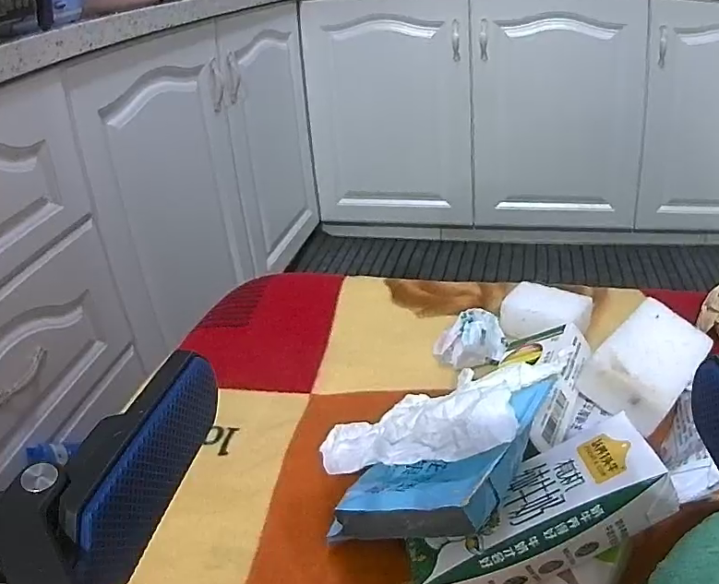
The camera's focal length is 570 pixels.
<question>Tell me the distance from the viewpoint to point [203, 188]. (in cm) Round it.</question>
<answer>106 cm.</answer>
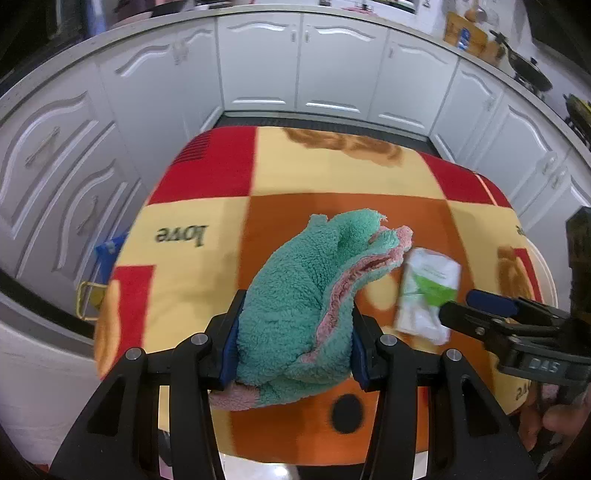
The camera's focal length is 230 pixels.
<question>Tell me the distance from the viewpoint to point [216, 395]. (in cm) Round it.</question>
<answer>7 cm.</answer>
